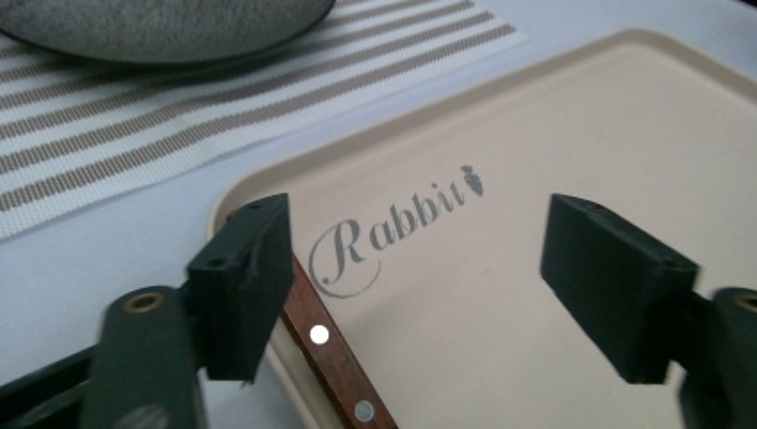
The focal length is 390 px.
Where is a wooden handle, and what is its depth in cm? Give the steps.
Pixel: (332, 361)
Endpoints: (309, 365), (345, 343)
Span in pixels = sqrt((345 - 309)^2 + (365 - 343)^2) = 42 px
Actual span ≈ 1.3 cm
Depth = focal length * actual span / span in pixels = 390 * 1.3 / 42 = 12.1 cm
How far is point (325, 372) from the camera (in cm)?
12.0
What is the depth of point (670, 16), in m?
0.383
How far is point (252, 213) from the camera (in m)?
0.088
